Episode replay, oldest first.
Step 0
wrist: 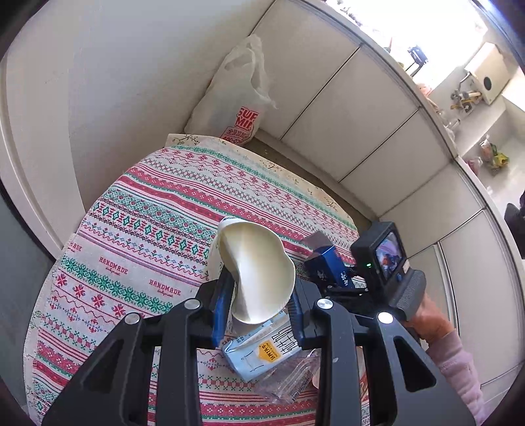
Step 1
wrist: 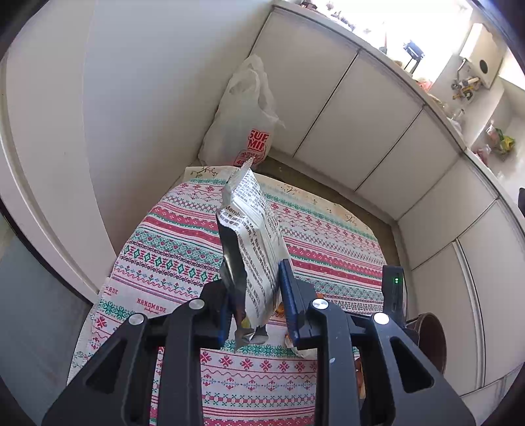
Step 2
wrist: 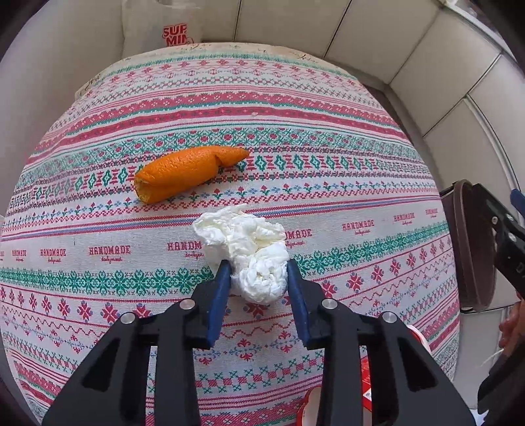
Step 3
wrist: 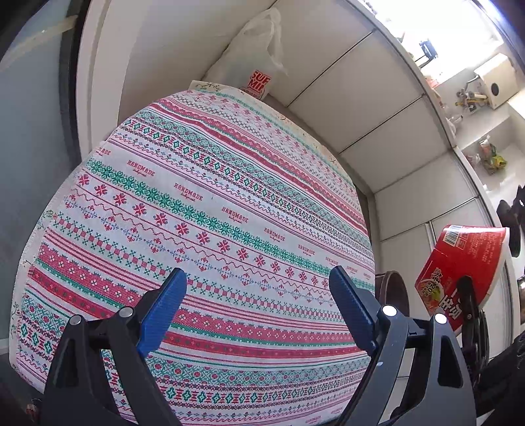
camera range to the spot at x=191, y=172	26.7 centimetres
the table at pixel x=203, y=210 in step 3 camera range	25.9 centimetres
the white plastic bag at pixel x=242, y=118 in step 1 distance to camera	68.5 centimetres
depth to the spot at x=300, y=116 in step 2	21.0 centimetres
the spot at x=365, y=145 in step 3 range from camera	98.0 centimetres
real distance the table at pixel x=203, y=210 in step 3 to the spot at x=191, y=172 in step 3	5.8 centimetres
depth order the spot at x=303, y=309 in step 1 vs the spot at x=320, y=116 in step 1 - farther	the spot at x=320, y=116 in step 1
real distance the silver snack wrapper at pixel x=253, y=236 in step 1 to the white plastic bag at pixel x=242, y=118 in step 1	70.3 centimetres
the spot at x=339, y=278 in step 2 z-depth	15.3 centimetres
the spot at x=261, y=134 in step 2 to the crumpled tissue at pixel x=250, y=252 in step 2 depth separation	6.9 centimetres
